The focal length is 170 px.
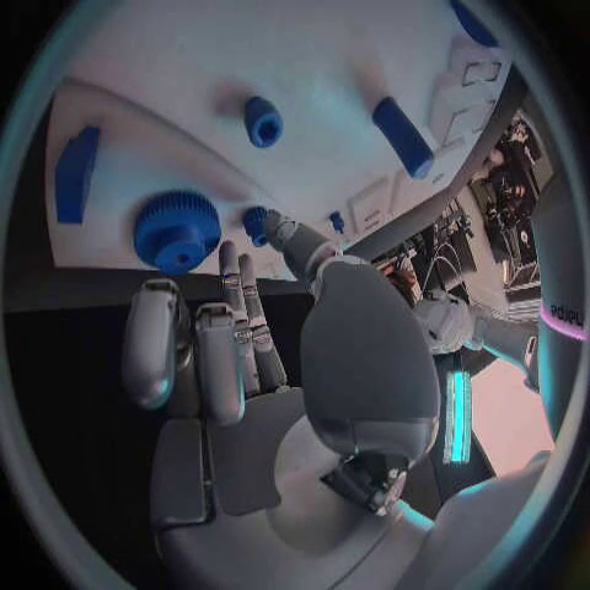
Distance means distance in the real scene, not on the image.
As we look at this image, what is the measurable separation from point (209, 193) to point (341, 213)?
0.487 ft

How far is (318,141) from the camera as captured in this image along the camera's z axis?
81mm

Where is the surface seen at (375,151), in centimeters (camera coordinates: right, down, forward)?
(6.6, -8.9, 10.1)

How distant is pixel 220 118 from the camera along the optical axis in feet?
0.159

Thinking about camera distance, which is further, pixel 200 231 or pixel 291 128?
pixel 200 231

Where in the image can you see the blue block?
(78,172)

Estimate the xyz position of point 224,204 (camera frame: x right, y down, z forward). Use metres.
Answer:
(-0.045, -0.049, 0.102)

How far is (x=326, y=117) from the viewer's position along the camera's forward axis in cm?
6.5

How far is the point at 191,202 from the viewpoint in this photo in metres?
0.079

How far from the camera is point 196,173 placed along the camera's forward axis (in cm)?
7.2

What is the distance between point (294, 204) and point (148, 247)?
115mm

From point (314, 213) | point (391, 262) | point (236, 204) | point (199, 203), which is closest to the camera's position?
point (199, 203)

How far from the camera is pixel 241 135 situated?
6.0 centimetres

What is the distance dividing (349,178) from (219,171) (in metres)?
0.107

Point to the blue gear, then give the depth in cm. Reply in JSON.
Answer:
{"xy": [177, 229], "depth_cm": 8.0}

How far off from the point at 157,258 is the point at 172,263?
1.2 cm

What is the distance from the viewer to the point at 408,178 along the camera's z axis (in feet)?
0.482

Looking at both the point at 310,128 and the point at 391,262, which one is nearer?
the point at 310,128

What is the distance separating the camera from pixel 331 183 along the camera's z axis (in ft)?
0.416
